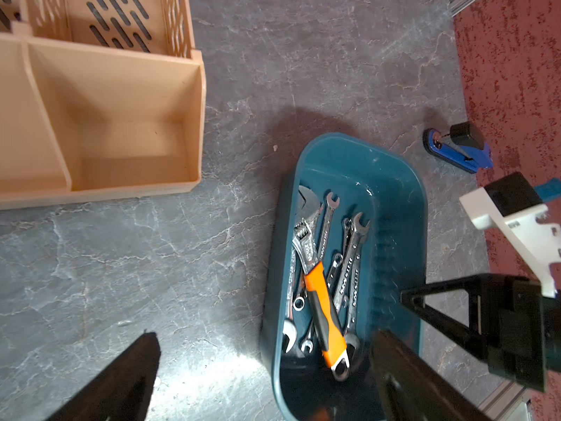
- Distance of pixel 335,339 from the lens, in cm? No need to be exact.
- I'd estimate 26 centimetres.
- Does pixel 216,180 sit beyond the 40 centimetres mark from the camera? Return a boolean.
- false
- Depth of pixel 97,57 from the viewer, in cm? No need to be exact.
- Roughly 12 centimetres from the viewpoint.
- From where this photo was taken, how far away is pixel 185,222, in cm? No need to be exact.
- Roughly 22 centimetres.
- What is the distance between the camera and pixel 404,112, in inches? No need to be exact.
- Depth: 16 inches.
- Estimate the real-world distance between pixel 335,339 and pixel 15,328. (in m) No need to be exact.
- They're about 0.28 metres apart.
